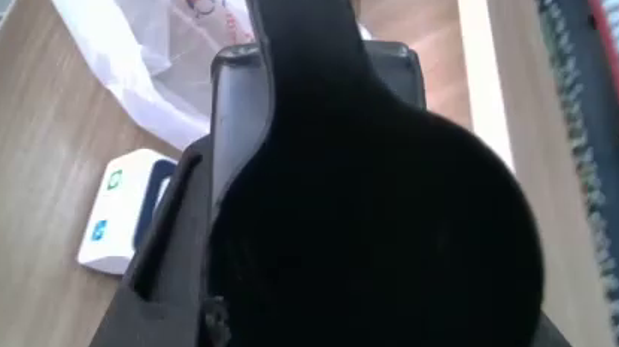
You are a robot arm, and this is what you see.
The depth of the surface at (124, 90) is 0.403 metres.
Checking the surface at (190, 104) against the surface at (58, 309), the farther from the camera turns out to be the surface at (190, 104).
The surface at (48, 78) and the surface at (58, 309) sit about 0.185 metres from each other.
The range from the camera to the surface at (142, 174) is 0.371 metres.
